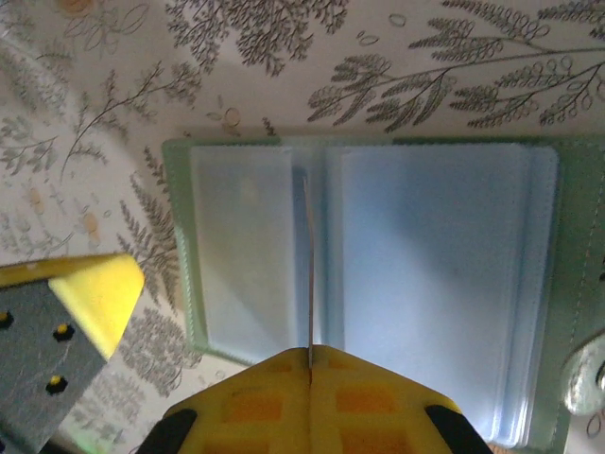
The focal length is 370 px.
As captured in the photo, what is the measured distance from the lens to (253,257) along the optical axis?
0.162 meters

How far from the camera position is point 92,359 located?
12.8 centimetres

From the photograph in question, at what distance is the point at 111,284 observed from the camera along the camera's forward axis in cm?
14.0

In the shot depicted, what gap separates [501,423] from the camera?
12.7 centimetres

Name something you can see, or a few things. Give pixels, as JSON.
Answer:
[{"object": "clear sleeve", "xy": [435, 284]}]

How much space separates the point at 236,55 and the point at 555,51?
10.6 centimetres

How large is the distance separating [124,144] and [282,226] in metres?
0.099

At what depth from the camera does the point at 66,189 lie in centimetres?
22.1

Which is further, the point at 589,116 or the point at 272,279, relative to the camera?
the point at 272,279

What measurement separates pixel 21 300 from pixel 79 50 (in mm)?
136

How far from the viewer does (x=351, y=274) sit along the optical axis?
0.140 meters

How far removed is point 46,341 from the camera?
0.119 metres

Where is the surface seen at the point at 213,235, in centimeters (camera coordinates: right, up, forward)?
(-4.3, -0.4, 17.1)

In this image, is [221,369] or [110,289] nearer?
[110,289]

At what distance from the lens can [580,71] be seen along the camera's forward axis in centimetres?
9.5

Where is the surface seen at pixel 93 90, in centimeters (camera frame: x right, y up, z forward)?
(-10.9, 7.0, 18.8)

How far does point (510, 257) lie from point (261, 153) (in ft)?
0.316
